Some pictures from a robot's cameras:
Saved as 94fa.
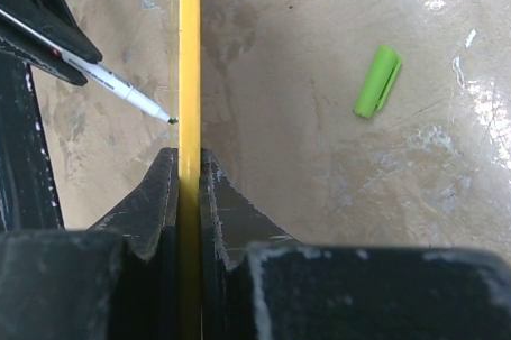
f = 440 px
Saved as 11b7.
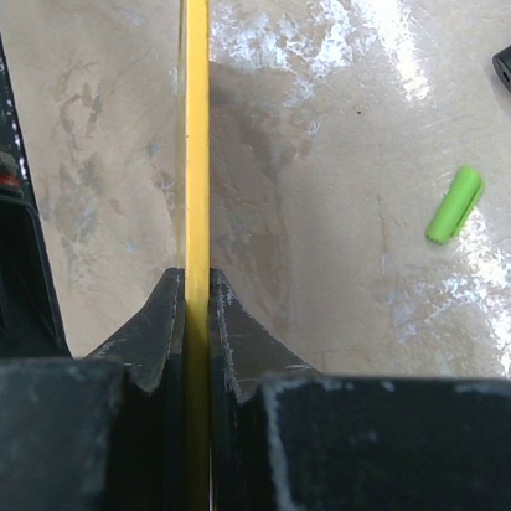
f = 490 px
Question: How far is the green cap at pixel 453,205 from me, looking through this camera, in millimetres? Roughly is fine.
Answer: 256 millimeters.

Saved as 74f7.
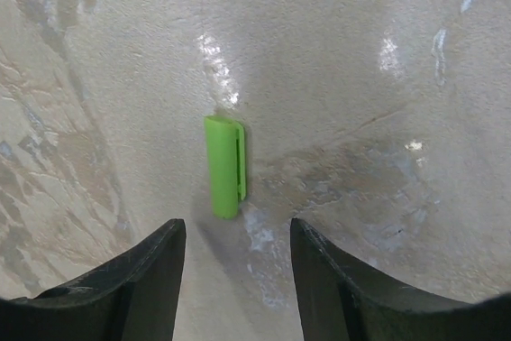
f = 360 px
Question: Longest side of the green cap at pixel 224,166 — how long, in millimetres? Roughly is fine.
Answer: 43 millimeters.

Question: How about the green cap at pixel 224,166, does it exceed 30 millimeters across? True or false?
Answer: False.

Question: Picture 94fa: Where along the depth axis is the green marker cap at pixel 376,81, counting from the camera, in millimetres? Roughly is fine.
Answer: 250 millimeters.

